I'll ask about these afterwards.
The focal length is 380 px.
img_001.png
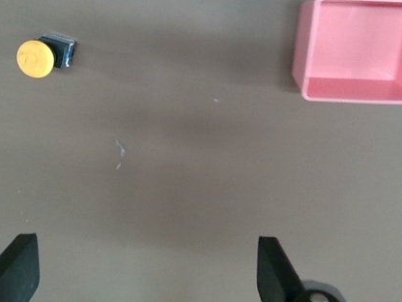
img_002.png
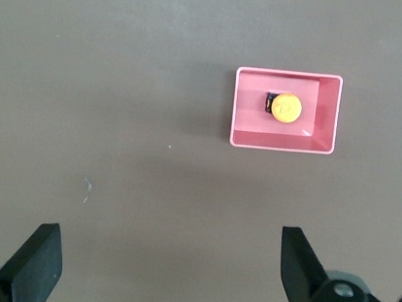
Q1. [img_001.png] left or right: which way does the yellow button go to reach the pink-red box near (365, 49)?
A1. Right.

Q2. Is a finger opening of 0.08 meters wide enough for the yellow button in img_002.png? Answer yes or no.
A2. Yes.

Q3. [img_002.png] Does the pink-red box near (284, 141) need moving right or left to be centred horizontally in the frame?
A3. Left.

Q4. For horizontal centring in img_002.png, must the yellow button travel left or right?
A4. Left.

